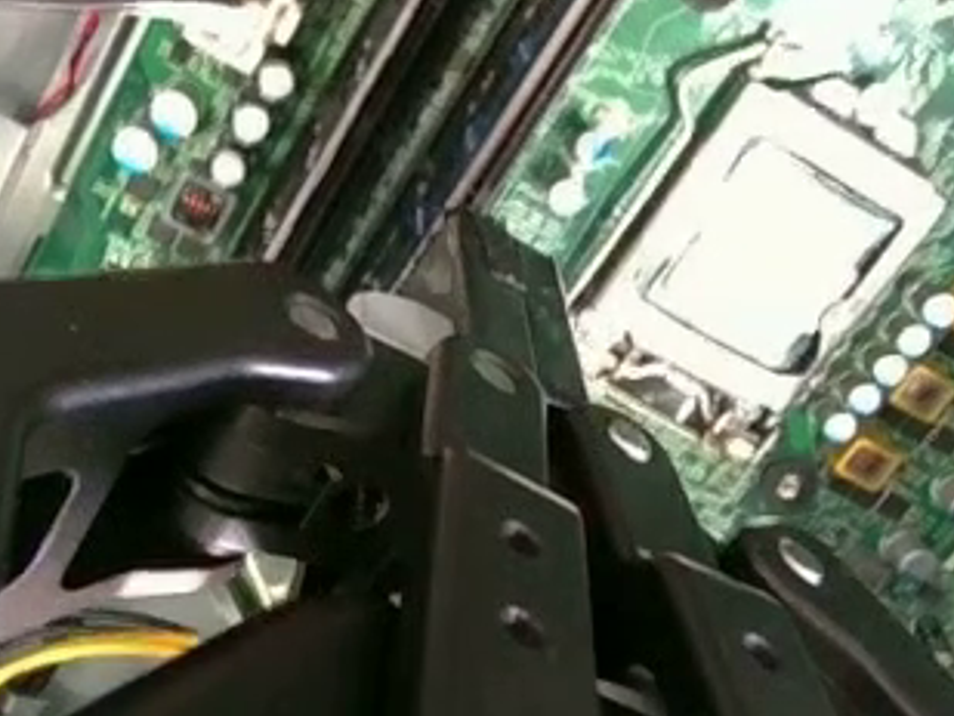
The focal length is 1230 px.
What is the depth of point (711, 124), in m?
0.219
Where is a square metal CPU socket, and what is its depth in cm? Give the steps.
Location: (788, 223)
Endpoints: (671, 361), (861, 134)
Size in pixels = sqrt((861 - 671)^2 + (361 - 134)^2) = 296 px
Physical size: about 5.4 cm
Depth = focal length * physical size / size in pixels = 1230 * 5.4 / 296 = 22.4 cm
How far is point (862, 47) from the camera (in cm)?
21.5
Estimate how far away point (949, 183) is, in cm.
22.7
